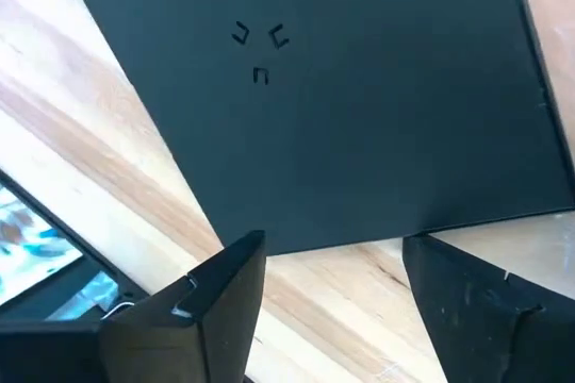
Should the hand be moved left or right to match up with the blue case @ column 16, row 240?
Left.

How far ahead, along the approach direction, is the blue case @ column 16, row 240 from the gripper fingers? Roughly is fine.
About 4 inches.

